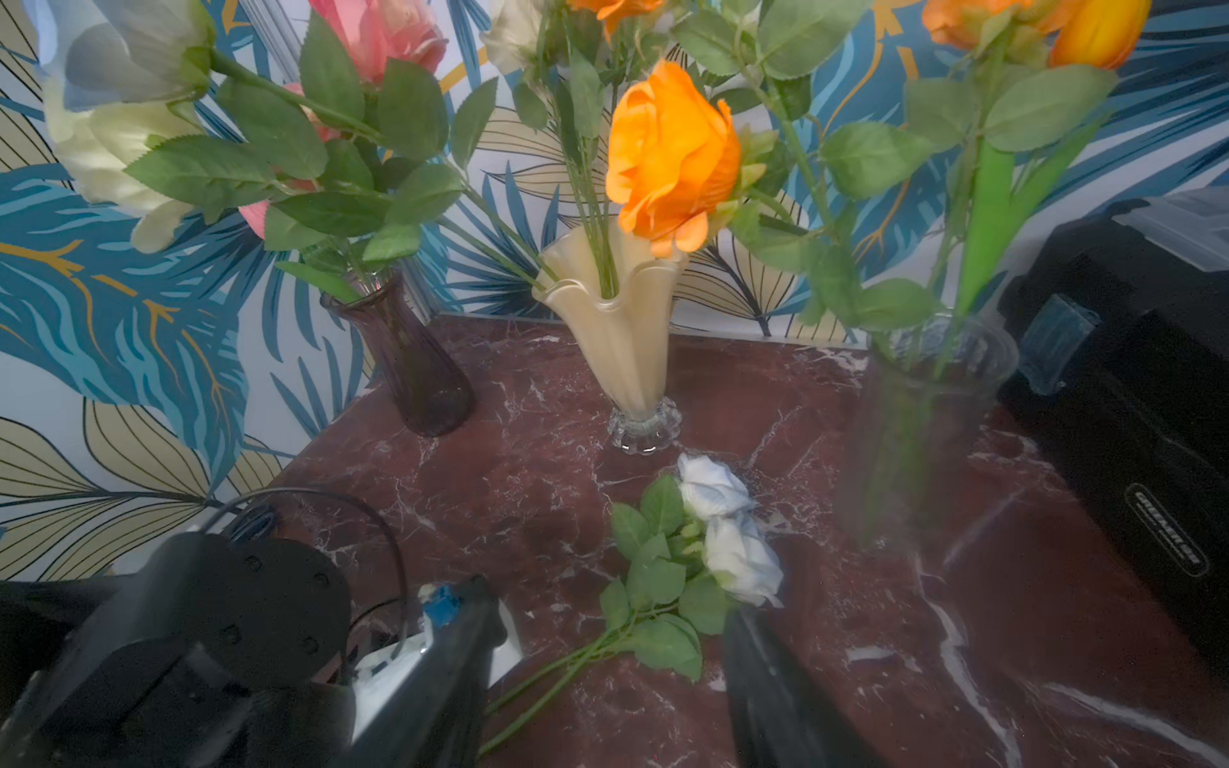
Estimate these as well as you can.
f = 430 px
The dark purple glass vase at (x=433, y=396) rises 19.7 cm from the work surface.
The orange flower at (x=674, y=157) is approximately 6.1 cm in width.
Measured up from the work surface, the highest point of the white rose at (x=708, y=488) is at 6.3 cm.
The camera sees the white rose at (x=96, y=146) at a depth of 21.8 cm.
